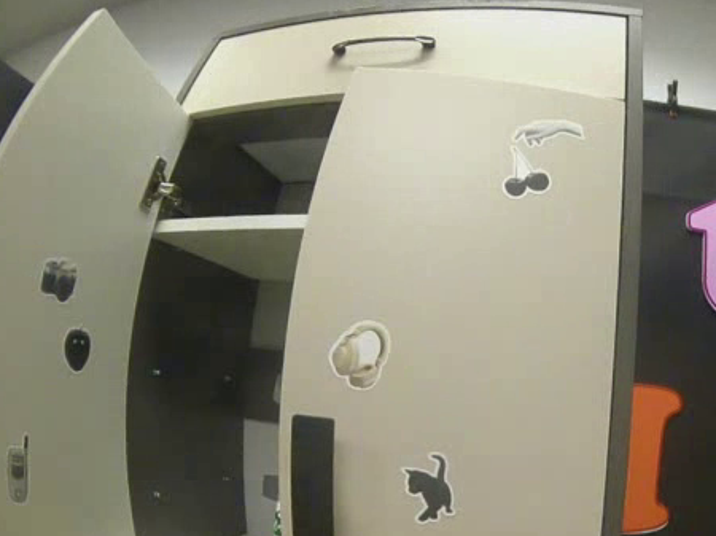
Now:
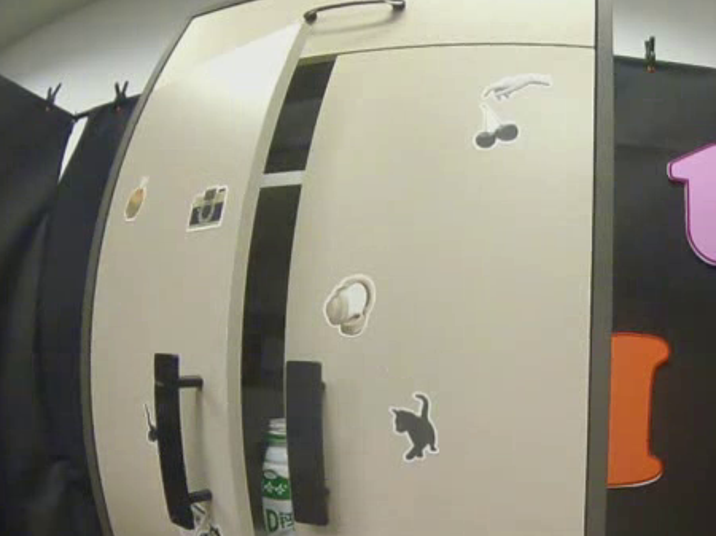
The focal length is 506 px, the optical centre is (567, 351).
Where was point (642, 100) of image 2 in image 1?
[665, 149]
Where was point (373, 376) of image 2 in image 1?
[386, 432]
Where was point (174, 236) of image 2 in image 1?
moved
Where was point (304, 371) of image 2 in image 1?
[314, 427]
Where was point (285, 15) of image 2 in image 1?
[313, 46]
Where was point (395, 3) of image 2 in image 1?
[425, 42]
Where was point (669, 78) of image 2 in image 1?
[691, 125]
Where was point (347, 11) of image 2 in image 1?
[376, 47]
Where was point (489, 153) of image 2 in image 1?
[518, 201]
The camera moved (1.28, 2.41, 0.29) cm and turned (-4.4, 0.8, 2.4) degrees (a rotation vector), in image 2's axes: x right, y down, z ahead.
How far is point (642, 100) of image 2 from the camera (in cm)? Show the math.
In image 1: (665, 149)
Lens distortion: too large to triangulate
Depth by eye ≈ 96.5 cm
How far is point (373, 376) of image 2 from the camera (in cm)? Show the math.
In image 1: (386, 432)
Lens distortion: too large to triangulate
Depth by eye ≈ 42.9 cm
